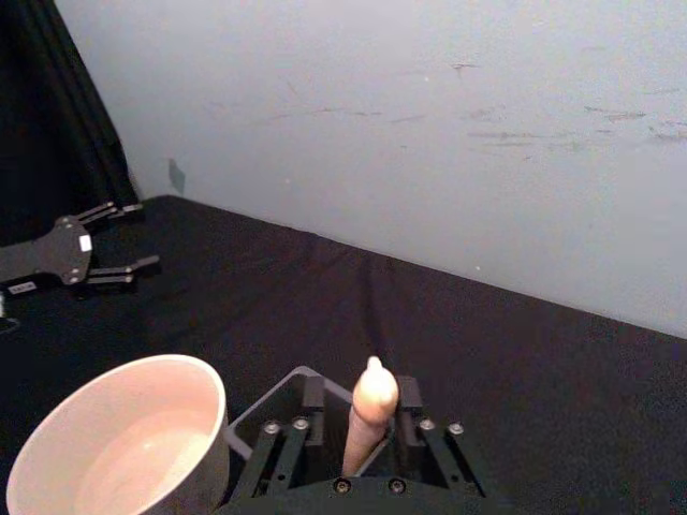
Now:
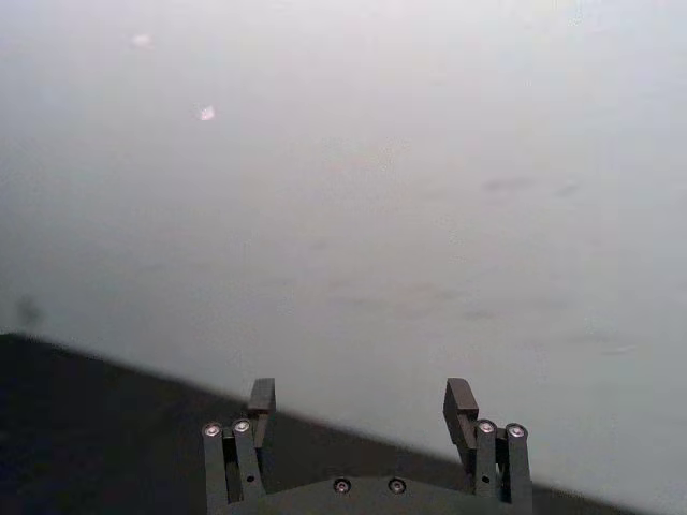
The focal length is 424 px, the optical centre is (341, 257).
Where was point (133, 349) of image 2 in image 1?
[264, 205]
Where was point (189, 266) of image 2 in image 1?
[313, 113]
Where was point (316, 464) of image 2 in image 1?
[443, 311]
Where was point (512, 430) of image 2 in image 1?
on the gripper
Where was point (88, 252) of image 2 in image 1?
[218, 109]
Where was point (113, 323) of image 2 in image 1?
[245, 180]
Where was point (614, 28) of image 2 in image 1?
out of view
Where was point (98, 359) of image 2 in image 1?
[235, 214]
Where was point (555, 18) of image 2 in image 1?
out of view
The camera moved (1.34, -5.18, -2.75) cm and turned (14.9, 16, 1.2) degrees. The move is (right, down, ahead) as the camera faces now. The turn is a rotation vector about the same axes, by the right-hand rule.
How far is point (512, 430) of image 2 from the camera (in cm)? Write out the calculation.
Match in image 1: it moves with the camera, so can't triangulate
Depth ≈ 13.2 cm
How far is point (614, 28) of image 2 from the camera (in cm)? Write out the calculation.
Match in image 1: out of view, so can't triangulate
Depth ≈ 28.4 cm
